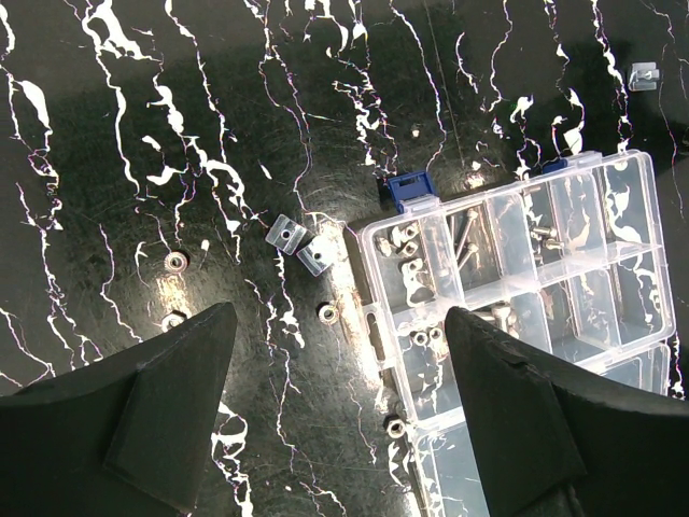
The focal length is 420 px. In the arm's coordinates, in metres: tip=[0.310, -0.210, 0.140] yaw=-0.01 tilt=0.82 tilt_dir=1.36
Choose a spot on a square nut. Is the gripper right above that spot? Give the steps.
Square nut: pixel (643, 75)
Going straight down, the gripper lands at: (302, 278)
Error right in the image ≈ 0.247 m
Error up in the image ≈ 0.146 m
Image right, in the arm's axes = (cos(yaw), sin(yaw)) = (cos(-0.01), sin(-0.01)) = (1.000, -0.010)
Image up, in the arm's axes = (-sin(yaw), cos(yaw)) = (0.010, 1.000)
Move = error right × image right + error up × image up = 0.247 × (1.000, -0.010) + 0.146 × (0.010, 1.000) = (0.248, 0.144) m
New position = tip + move = (0.310, -0.210) + (0.248, 0.144) = (0.558, -0.066) m
Distance to move = √(0.248² + 0.144²) = 0.287 m
Lined up (within 0.02 m)? 0.287 ≥ 0.02, so no
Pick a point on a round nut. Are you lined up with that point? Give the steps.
Round nut: pixel (326, 312)
Going straight down, the gripper lands at: (302, 278)
Error right in the image ≈ 0.016 m
Error up in the image ≈ -0.024 m
Image right, in the arm's axes = (cos(yaw), sin(yaw)) = (cos(-0.01), sin(-0.01)) = (1.000, -0.010)
Image up, in the arm's axes = (-sin(yaw), cos(yaw)) = (0.010, 1.000)
Move = error right × image right + error up × image up = 0.016 × (1.000, -0.010) + (-0.024) × (0.010, 1.000) = (0.016, -0.024) m
New position = tip + move = (0.310, -0.210) + (0.016, -0.024) = (0.326, -0.234) m
Distance to move = √(0.016² + (-0.024)²) = 0.029 m
Lined up (within 0.02 m)? 0.029 ≥ 0.02, so no
